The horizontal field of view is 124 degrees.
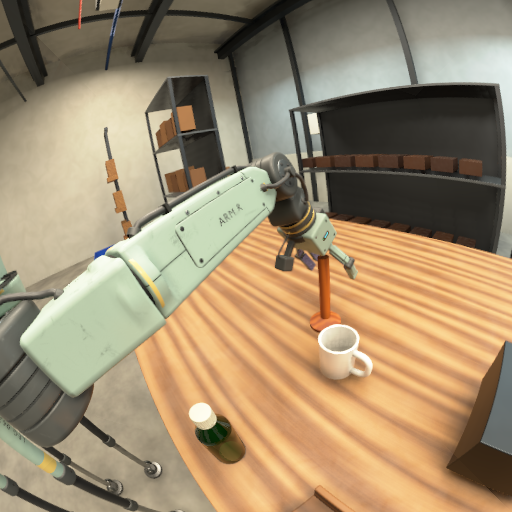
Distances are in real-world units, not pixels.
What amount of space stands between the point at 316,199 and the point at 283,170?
4.94 metres

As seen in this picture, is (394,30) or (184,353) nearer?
(184,353)

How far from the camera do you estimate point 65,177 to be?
12.125ft

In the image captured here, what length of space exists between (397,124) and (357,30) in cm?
250.7

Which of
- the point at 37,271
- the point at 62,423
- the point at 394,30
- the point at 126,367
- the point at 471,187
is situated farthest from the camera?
the point at 37,271

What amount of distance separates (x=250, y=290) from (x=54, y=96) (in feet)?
19.81

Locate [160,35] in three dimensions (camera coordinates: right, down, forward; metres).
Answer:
(-2.273, -5.248, 3.565)

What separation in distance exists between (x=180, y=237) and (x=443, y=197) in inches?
113.42

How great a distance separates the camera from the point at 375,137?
7.854 feet

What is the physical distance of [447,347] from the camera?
12.83 inches

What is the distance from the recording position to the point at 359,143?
8.560 feet

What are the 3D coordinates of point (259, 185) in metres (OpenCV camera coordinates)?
(0.004, -0.083, 0.272)

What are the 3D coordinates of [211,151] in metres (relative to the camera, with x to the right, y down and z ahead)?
(-0.616, -1.447, 3.028)

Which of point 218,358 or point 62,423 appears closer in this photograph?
point 62,423

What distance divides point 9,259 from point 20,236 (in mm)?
611

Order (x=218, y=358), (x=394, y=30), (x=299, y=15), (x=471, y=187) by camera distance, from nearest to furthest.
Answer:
(x=218, y=358) < (x=471, y=187) < (x=394, y=30) < (x=299, y=15)

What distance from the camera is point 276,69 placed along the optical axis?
14.226 ft

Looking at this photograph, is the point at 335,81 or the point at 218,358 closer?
the point at 218,358

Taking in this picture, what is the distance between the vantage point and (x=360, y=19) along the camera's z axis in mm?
2353

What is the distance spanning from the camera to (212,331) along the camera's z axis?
52.8 cm

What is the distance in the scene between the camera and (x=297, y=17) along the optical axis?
3156 mm

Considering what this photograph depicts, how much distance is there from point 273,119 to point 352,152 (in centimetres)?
324.2

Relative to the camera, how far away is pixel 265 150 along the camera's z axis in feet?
19.26
